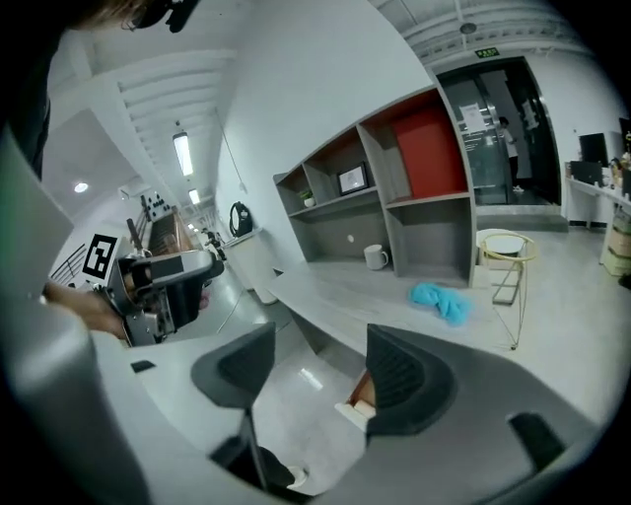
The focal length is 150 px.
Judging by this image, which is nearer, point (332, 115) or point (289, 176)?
point (332, 115)

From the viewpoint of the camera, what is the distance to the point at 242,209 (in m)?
1.85

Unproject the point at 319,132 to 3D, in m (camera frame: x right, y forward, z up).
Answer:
(-0.001, 0.607, 0.584)

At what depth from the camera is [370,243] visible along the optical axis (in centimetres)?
72.7

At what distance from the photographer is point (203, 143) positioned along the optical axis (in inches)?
72.25

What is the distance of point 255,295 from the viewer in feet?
6.06

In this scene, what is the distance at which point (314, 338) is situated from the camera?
106.6cm

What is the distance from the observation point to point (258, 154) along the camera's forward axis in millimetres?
1081

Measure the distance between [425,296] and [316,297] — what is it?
0.40m

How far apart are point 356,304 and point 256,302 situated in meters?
1.54

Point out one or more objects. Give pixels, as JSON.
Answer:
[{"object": "drawer", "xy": [359, 398]}]

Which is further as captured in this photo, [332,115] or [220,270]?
[332,115]

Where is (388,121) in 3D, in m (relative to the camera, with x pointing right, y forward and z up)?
(0.225, 0.366, 0.428)

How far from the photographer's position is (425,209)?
463 millimetres

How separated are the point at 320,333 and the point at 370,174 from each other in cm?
114.1

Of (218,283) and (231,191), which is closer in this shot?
(231,191)

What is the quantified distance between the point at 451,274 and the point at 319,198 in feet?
2.04

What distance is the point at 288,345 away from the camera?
114.7 cm
